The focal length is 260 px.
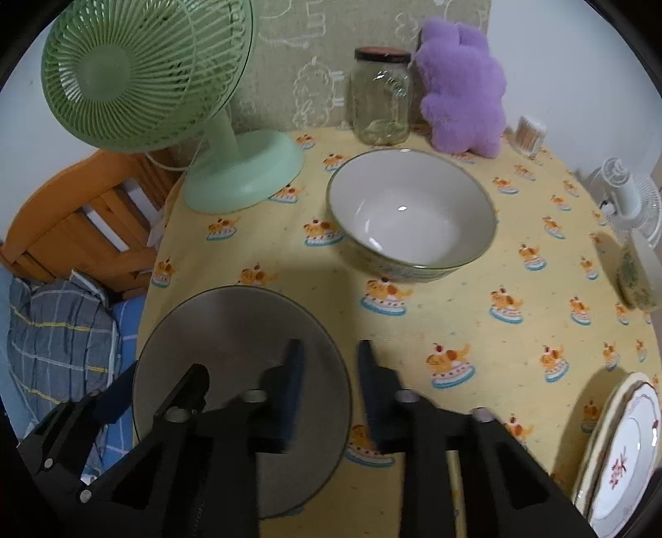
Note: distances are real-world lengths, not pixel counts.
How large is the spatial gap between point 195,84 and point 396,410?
0.726 feet

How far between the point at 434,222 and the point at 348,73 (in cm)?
27.5

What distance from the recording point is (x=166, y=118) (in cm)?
13.6

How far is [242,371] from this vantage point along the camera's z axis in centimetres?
14.8

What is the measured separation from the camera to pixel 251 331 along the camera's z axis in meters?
0.14

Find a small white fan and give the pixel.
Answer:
[629, 199]

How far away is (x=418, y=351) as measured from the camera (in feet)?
0.59

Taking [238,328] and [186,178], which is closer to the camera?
[238,328]

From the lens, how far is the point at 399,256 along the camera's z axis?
0.20 metres

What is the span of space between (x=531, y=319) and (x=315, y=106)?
40.2 centimetres

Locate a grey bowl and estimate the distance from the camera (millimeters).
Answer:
(231,331), 145 millimeters

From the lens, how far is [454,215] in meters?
0.19

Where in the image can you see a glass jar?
[381,99]

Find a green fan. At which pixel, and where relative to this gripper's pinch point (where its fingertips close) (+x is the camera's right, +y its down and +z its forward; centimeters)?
(243, 174), offset (-10.3, -16.7, 14.5)

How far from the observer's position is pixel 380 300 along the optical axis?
0.20 m

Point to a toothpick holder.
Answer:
(528, 137)

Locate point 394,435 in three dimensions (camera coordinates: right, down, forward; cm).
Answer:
(2.0, 4.6, 6.5)

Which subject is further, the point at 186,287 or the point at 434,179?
the point at 186,287

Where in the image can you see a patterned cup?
(637, 273)

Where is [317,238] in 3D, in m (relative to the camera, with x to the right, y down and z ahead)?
(-0.011, -0.042, 0.238)

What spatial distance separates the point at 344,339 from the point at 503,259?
17.7 cm

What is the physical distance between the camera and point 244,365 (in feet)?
0.49

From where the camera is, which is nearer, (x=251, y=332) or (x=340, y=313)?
(x=251, y=332)
